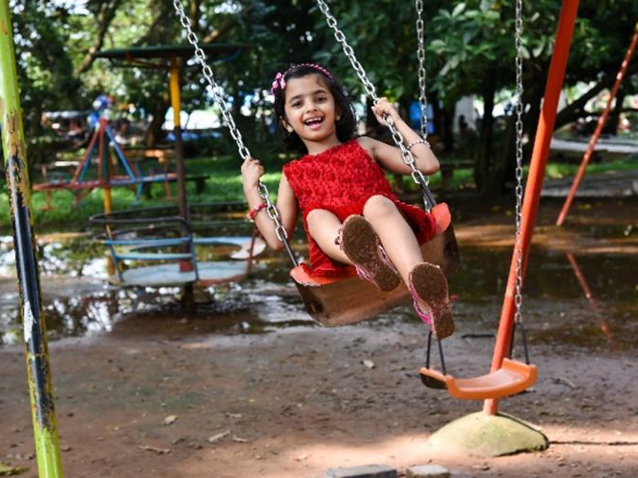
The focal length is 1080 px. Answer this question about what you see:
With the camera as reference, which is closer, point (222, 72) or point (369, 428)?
point (369, 428)

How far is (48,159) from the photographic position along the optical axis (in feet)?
70.0

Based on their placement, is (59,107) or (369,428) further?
(59,107)

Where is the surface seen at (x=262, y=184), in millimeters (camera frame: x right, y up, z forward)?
(-199, 191, 3800)

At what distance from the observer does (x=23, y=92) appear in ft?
61.5

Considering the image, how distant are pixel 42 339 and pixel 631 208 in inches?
469

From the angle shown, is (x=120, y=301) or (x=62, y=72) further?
(x=62, y=72)

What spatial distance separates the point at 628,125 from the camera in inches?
1539

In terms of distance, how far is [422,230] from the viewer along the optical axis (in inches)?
152

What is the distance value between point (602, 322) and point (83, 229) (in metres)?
9.00

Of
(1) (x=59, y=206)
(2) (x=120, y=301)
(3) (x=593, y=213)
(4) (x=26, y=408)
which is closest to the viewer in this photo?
(4) (x=26, y=408)

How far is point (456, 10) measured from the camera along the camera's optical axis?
9306 mm

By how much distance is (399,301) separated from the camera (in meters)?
3.86

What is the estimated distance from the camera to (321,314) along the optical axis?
376 centimetres

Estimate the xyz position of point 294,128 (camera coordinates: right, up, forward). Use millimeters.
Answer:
(-93, 422, 4129)

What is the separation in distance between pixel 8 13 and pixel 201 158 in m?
25.7

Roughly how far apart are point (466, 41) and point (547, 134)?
4457 mm

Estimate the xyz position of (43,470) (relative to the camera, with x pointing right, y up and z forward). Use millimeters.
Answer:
(-776, -654, 3055)

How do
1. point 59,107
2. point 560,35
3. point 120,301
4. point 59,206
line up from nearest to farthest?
point 560,35 → point 120,301 → point 59,206 → point 59,107

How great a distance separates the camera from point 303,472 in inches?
187

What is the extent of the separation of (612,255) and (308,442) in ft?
19.7

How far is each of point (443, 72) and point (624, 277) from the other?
7.80 ft

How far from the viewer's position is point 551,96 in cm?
490
